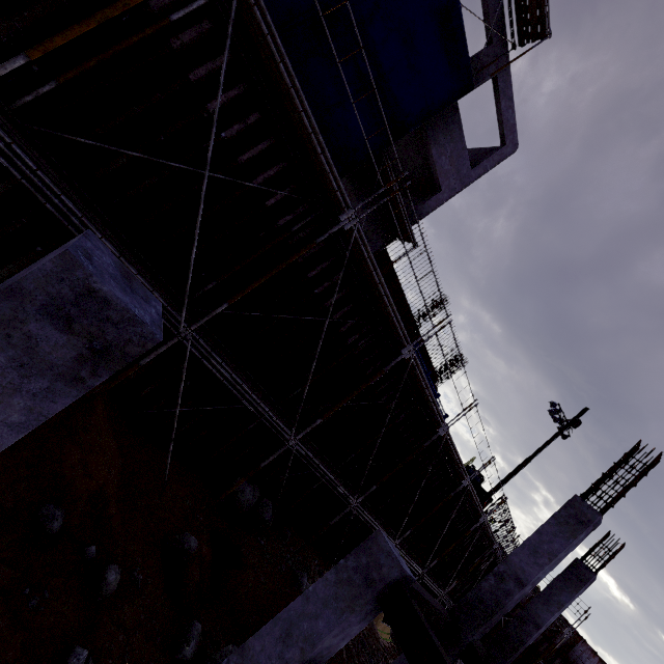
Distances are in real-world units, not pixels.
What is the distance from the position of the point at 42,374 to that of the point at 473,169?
17.7 meters

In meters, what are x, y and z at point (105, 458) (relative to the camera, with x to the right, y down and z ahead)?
(-4.01, 2.23, 5.88)

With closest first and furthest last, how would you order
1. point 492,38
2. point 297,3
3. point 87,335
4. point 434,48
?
point 87,335
point 297,3
point 434,48
point 492,38

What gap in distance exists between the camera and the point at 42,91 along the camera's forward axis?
17.0 ft

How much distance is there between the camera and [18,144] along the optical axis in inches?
182

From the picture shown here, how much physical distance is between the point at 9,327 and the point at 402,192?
751 inches

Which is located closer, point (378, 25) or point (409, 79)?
point (378, 25)

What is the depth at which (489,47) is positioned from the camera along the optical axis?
43.9 ft

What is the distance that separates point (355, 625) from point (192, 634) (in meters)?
3.29

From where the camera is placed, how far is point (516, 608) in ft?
94.0

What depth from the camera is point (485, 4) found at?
12750 mm

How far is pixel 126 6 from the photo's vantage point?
4.19 m

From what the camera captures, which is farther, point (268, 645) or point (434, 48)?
point (434, 48)

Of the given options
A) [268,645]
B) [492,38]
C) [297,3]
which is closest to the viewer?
[268,645]

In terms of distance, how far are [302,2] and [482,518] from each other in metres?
20.5

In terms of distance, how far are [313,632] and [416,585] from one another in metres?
2.11

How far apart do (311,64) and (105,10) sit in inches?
269

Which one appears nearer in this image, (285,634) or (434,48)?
(285,634)

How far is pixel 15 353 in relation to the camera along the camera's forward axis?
62.6 inches

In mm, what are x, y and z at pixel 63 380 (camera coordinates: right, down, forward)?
(-1395, 251, 1727)

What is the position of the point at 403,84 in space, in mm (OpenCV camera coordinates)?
(2311, -8047, 10797)

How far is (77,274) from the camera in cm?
157

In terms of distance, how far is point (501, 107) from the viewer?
48.3ft
